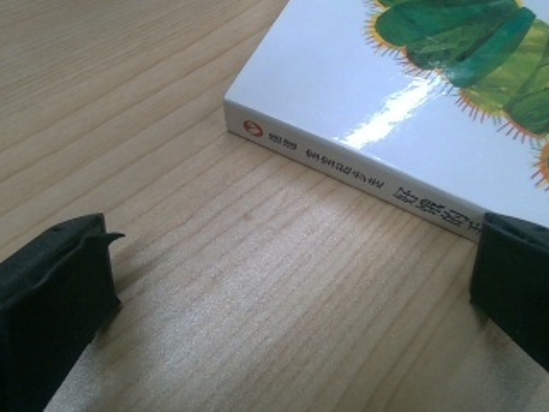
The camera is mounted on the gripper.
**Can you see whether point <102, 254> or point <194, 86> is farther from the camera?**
point <194, 86>

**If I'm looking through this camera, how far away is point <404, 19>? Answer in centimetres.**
11.6

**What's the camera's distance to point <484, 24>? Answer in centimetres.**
11.5

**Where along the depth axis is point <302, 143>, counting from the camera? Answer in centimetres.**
10.4

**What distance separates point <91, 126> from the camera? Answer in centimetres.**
11.6

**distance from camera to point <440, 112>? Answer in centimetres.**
10.3

